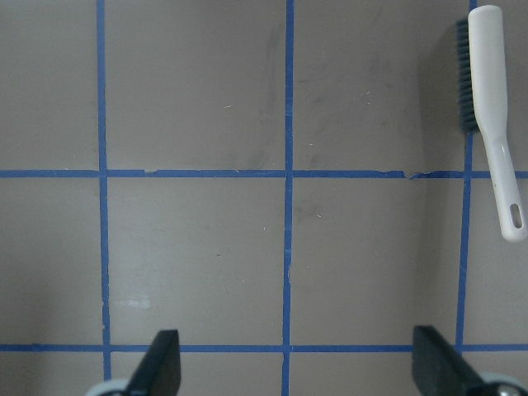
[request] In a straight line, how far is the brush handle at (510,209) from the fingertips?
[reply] 38.4 cm
